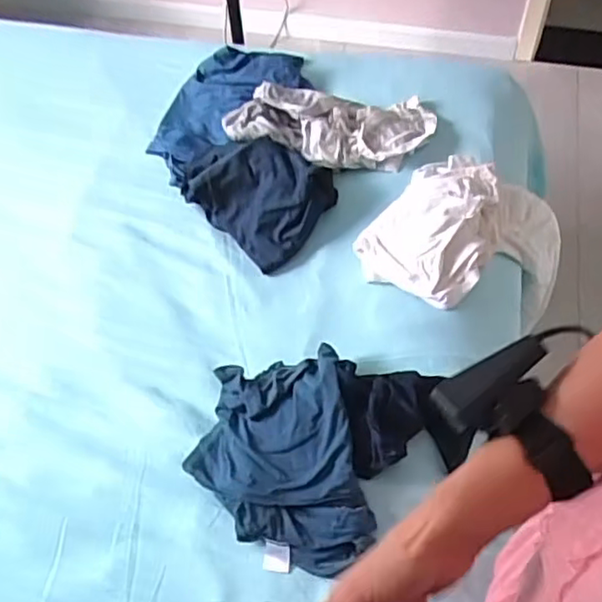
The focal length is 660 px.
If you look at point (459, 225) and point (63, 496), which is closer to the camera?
point (63, 496)

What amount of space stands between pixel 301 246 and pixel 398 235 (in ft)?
0.497

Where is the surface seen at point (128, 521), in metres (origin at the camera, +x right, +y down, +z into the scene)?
(-0.201, 0.258, 0.765)

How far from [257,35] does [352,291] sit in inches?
66.05

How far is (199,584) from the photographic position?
28.54 inches

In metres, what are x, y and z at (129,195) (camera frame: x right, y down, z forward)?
(-0.272, -0.166, 1.067)

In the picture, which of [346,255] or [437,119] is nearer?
[346,255]

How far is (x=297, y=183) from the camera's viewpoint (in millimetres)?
1022

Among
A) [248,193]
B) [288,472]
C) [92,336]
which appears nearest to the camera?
[288,472]

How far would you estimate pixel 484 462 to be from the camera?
375 mm

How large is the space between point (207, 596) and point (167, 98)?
885 mm

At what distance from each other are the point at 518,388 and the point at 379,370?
0.477 metres

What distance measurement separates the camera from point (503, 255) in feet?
3.284

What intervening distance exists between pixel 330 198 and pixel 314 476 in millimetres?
462

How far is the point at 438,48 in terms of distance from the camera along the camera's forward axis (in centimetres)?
223.8

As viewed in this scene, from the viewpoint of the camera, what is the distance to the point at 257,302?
944 mm

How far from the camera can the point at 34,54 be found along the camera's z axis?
1329 millimetres

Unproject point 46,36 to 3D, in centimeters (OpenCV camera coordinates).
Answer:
(-49.7, -51.7, 133.8)

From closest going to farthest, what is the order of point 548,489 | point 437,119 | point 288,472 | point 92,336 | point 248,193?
1. point 548,489
2. point 288,472
3. point 92,336
4. point 248,193
5. point 437,119

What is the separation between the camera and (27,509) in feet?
2.561

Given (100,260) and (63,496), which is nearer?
(63,496)

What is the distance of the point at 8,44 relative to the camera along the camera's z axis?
135.7cm

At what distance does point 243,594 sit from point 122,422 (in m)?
0.269
